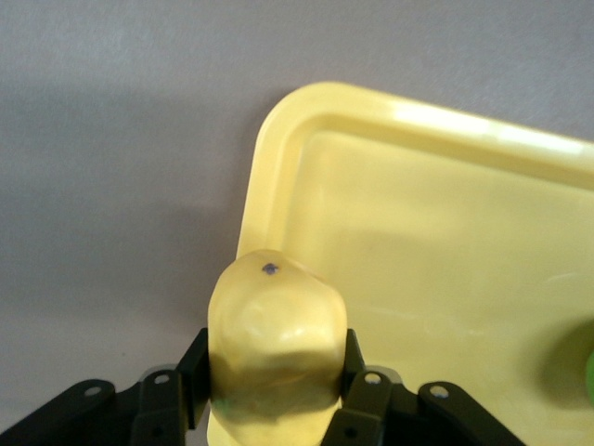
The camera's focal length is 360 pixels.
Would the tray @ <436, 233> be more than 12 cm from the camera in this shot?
Yep.
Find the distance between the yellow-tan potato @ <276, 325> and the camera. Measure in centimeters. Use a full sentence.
The distance between the lens and the yellow-tan potato @ <276, 325> is 11.5 cm.
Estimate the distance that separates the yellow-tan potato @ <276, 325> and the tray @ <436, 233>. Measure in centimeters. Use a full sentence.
From the yellow-tan potato @ <276, 325> to the tray @ <436, 233> it is 14.2 cm.
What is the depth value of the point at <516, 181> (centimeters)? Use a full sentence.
The point at <516, 181> appears at a camera distance of 21.0 cm.
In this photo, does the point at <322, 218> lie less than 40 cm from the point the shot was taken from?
Yep.
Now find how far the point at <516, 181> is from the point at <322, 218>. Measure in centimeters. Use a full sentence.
The distance from the point at <322, 218> to the point at <516, 181> is 11.6 cm.
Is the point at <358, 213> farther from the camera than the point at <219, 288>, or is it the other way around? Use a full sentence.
Checking the point at <358, 213> against the point at <219, 288>, the farther from the camera turns out to be the point at <358, 213>.
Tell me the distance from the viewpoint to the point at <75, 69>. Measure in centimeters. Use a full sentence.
The point at <75, 69> lies at roughly 19.8 cm from the camera.
